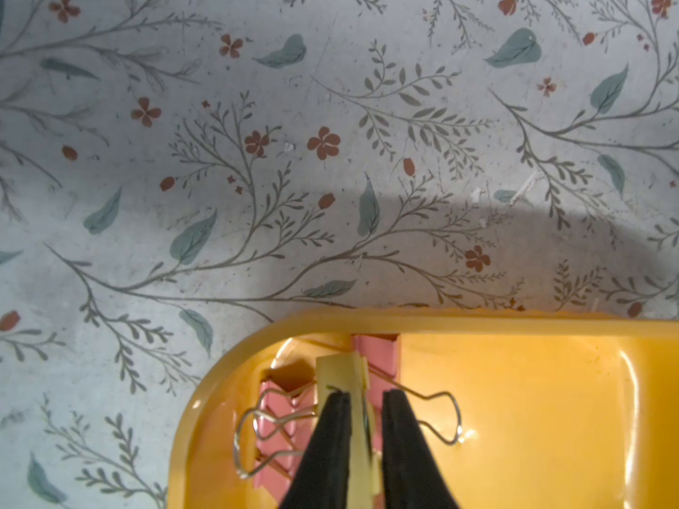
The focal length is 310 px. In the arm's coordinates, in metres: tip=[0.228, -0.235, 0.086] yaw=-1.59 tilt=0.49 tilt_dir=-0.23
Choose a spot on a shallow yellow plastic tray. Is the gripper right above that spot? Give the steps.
Shallow yellow plastic tray: pixel (643, 414)
Where the gripper would land: (355, 374)
Offset right in the picture ≈ 0.169 m
Offset up in the picture ≈ -0.049 m
Picture right, in the arm's axes = (cos(yaw), sin(yaw)) = (cos(-1.59), sin(-1.59)) = (-0.019, -1.000)
Picture up, in the arm's axes = (-sin(yaw), cos(yaw)) = (1.000, -0.019)
Move = offset right × picture right + offset up × picture up = 0.169 × (-0.019, -1.000) + (-0.049) × (1.000, -0.019) = (-0.052, -0.168) m
New position = tip + move = (0.228, -0.235) + (-0.052, -0.168) = (0.176, -0.403) m
Length of the move = √((-0.052)² + (-0.168)²) = 0.176 m
Lined up (within 0.02 m)? 0.176 ≥ 0.02, so no
